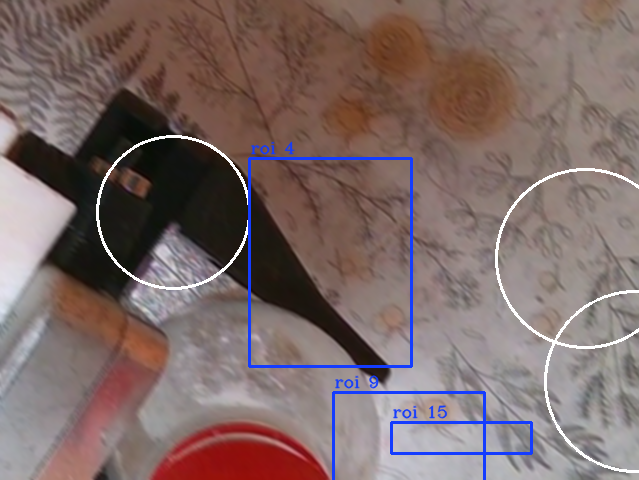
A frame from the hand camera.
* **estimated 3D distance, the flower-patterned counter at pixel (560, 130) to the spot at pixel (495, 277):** 7.1 cm.
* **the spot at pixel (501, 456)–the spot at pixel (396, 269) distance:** 9.7 cm.
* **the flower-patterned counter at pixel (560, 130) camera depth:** 34.0 cm.
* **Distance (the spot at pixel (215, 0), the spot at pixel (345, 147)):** 9.0 cm.
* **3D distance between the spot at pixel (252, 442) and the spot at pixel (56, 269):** 4.0 cm.
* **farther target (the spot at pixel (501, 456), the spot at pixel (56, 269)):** The spot at pixel (501, 456).
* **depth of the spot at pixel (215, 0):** 33.9 cm.
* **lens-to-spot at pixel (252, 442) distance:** 9.4 cm.
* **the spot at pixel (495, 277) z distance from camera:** 33.5 cm.
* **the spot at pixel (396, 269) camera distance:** 33.4 cm.
